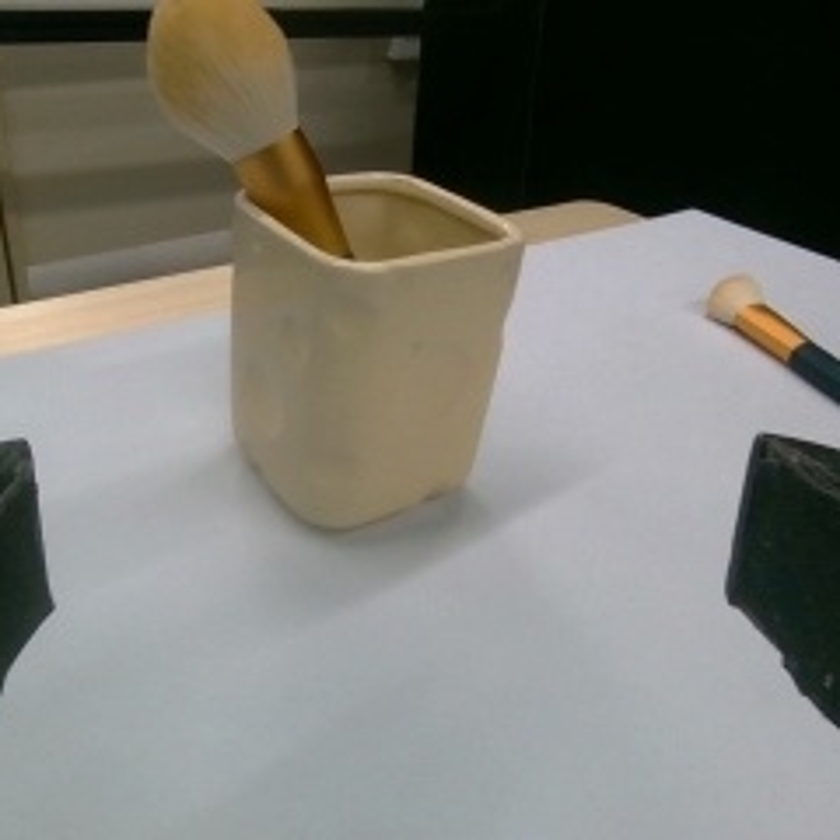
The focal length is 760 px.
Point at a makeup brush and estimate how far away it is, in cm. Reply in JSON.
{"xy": [736, 302], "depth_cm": 45.3}
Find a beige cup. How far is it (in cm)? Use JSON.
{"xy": [365, 341], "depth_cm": 23.4}
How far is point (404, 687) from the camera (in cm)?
23.0
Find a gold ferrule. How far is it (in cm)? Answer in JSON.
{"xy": [281, 180], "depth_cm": 25.0}
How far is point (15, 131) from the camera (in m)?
1.337
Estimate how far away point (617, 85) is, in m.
1.232
